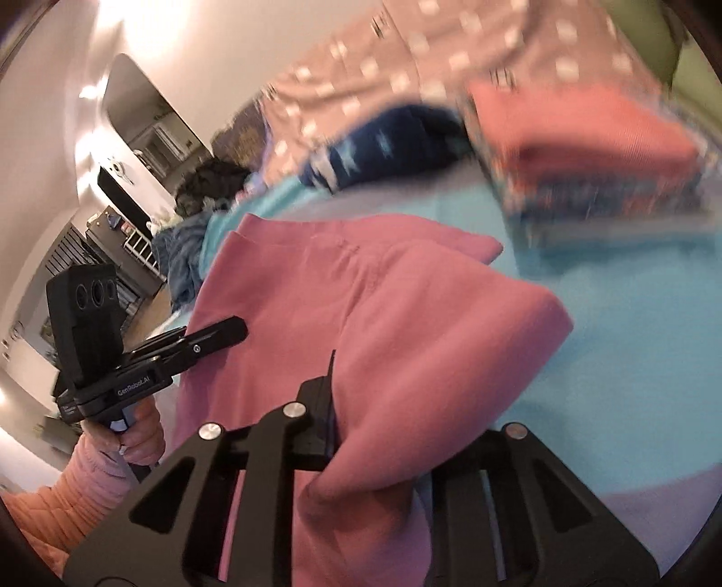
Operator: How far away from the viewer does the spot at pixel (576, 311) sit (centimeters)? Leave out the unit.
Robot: 12.9
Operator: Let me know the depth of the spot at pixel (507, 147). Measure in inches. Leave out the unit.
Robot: 5.8
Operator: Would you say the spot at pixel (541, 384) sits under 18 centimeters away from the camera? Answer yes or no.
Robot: yes
